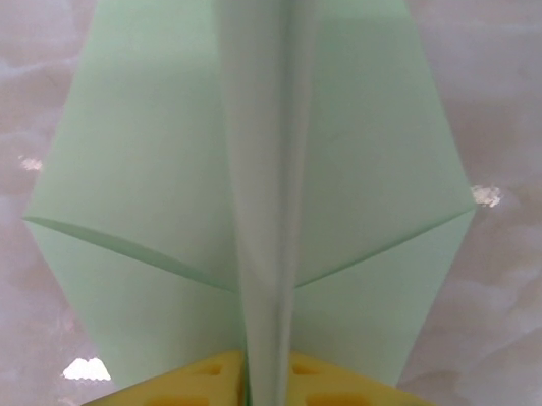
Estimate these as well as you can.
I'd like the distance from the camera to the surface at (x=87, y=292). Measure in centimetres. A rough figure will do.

about 9 centimetres

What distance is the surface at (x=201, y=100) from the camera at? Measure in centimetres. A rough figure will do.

about 9 centimetres

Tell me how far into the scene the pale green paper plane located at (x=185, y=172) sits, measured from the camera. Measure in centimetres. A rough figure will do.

about 9 centimetres

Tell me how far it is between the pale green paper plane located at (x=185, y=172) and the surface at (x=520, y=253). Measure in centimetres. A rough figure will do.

about 8 centimetres

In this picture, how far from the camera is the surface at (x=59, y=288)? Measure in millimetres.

about 90 millimetres

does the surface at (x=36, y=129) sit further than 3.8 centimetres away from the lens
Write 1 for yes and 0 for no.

1

